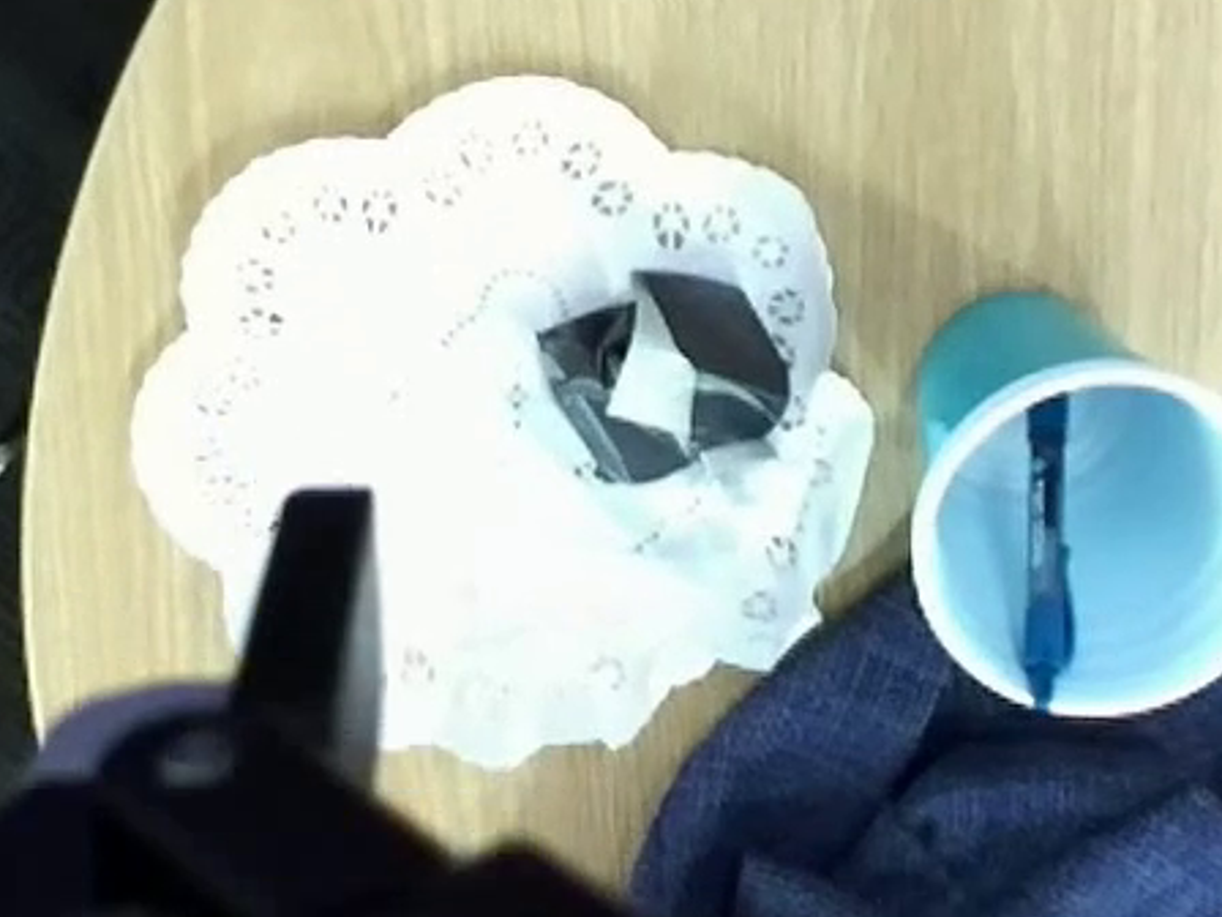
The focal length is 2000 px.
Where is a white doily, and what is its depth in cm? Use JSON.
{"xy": [391, 257], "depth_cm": 60.8}
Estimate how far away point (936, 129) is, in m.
0.603
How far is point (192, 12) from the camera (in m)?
0.593
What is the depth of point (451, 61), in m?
0.596
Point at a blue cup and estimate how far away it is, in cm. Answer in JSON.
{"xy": [1179, 489], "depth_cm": 55.6}
